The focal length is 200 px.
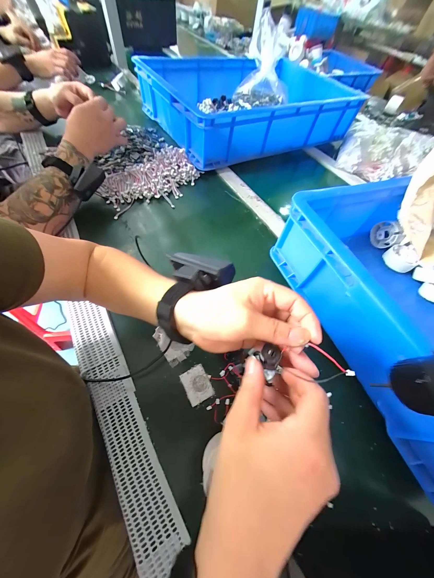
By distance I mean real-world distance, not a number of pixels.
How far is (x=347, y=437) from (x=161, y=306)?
307 millimetres

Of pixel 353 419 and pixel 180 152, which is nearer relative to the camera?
pixel 353 419

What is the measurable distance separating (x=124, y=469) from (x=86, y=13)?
56.74 inches

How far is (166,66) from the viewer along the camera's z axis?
2.054 feet

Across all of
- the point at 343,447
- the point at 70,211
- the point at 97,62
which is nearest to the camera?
the point at 343,447

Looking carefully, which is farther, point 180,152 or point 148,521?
point 180,152

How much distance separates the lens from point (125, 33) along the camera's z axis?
1010 millimetres

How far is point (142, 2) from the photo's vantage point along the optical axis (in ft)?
3.325

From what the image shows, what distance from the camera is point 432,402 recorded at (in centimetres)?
11.0

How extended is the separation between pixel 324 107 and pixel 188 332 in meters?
0.714

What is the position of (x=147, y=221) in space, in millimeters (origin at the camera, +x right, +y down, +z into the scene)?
(-159, -155, 467)

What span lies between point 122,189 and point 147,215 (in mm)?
89

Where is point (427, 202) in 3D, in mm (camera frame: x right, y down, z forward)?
(270, -111, 260)

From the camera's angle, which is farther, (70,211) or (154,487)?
(70,211)

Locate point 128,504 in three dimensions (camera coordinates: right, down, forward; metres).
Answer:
(-0.101, 0.245, 0.230)

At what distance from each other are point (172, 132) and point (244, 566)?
79.7 centimetres

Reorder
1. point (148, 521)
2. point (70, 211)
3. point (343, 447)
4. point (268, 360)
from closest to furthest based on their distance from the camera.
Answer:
point (268, 360) < point (148, 521) < point (343, 447) < point (70, 211)

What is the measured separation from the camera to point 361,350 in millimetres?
272

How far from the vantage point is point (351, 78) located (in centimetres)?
91.2

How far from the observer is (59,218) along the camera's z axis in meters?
0.392

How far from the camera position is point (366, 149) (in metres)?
0.571

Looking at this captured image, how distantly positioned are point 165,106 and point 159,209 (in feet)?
0.976

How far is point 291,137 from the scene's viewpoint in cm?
59.0
